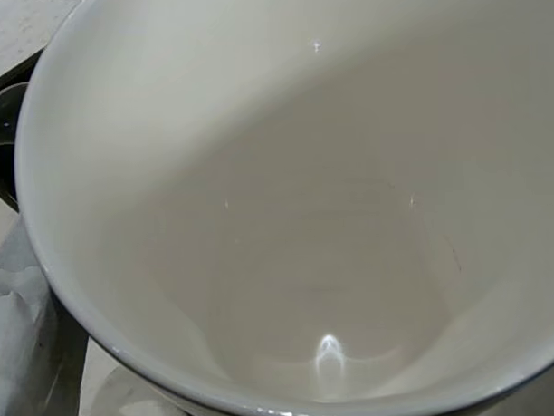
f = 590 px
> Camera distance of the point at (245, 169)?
5.7 inches
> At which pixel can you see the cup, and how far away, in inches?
(338, 144), 5.7 inches
